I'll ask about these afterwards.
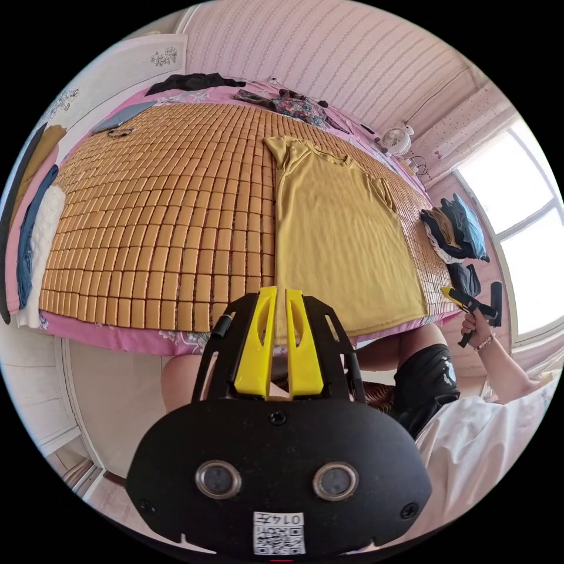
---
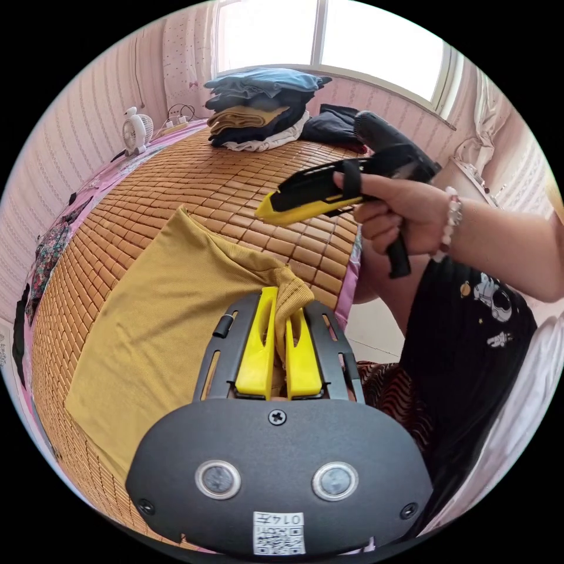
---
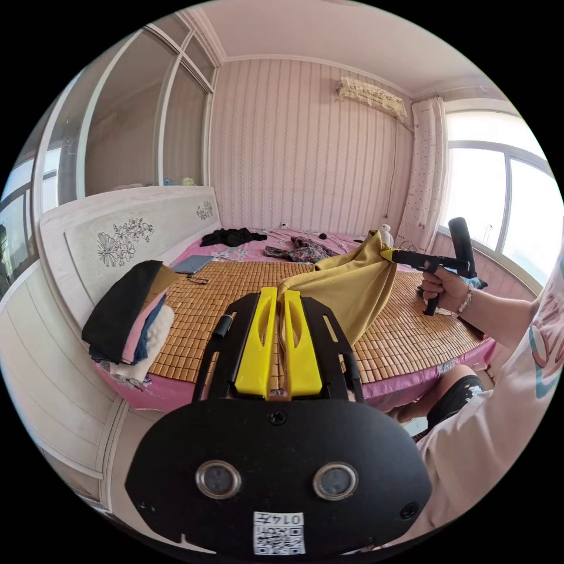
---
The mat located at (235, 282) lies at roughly 82.6 cm from the camera.
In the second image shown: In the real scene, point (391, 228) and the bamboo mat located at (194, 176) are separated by 42.7 cm, point to point.
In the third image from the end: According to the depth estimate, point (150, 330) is 17.5 cm from the camera.
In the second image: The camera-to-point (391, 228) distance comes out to 13.5 cm.
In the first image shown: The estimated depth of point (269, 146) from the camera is 34.0 cm.
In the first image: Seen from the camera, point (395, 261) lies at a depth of 39.3 cm.
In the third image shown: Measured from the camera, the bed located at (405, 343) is 50.9 cm away.
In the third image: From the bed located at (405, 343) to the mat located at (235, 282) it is 81.8 cm.
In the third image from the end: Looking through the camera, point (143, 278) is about 18.1 cm away.
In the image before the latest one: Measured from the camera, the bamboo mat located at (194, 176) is 31.4 cm away.
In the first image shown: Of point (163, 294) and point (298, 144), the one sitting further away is point (298, 144).
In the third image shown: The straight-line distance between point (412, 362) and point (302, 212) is 194.3 cm.
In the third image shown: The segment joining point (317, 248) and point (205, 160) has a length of 170.0 cm.
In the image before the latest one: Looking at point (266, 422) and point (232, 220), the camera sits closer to point (266, 422).
